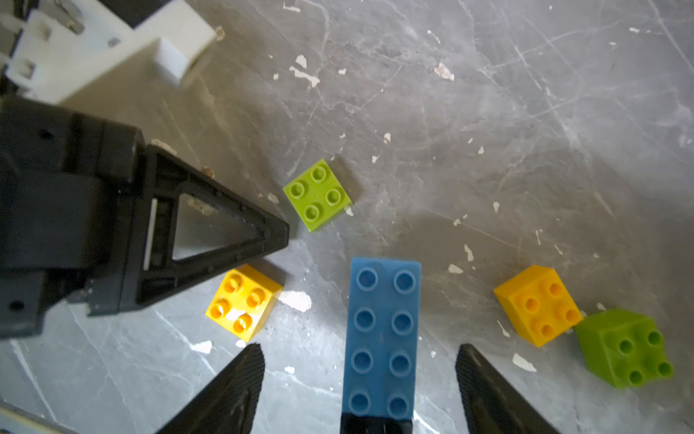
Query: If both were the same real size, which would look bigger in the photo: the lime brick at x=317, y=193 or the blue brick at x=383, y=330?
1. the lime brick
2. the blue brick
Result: 2
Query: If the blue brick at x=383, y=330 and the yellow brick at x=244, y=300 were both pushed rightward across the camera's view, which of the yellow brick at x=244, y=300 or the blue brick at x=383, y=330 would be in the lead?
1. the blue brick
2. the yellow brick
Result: 1
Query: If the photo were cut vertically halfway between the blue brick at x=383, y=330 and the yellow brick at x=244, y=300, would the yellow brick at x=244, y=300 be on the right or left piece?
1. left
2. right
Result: 1
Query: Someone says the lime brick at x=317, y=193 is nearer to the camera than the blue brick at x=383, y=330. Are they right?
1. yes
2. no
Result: 2
